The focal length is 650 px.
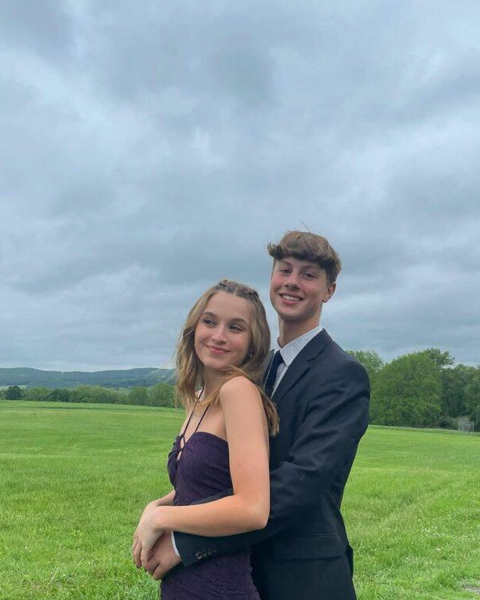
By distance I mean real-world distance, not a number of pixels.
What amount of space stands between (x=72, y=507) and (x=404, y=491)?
9.78 metres

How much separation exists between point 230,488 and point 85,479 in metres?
18.1

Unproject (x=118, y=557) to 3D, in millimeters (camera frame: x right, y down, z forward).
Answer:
(-1861, 3932, 9803)

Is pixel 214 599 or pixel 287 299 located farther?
pixel 287 299

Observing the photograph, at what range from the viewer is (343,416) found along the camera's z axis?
266 cm

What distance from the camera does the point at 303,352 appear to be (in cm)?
291

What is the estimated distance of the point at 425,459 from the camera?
113ft

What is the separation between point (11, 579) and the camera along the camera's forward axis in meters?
8.60

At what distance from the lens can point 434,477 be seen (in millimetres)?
23382

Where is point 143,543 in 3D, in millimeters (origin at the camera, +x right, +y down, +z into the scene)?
(-390, 983, 2583)

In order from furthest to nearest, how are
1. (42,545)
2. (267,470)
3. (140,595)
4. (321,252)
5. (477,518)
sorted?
1. (477,518)
2. (42,545)
3. (140,595)
4. (321,252)
5. (267,470)

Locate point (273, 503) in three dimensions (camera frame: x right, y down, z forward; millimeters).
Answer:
(128, 779, 2446)

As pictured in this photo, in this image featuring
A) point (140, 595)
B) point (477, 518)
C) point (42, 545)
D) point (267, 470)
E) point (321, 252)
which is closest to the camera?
point (267, 470)

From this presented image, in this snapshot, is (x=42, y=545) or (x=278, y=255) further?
(x=42, y=545)

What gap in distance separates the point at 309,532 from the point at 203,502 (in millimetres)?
494

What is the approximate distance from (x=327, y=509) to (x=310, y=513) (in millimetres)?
104

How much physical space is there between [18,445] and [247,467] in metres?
34.2

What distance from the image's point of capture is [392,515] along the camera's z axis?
15.1 metres

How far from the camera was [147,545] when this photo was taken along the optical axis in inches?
101

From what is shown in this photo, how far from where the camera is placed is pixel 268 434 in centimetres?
267

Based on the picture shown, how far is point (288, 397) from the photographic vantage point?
2.79 m

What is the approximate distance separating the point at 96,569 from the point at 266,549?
23.7 ft

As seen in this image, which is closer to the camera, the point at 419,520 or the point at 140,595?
the point at 140,595
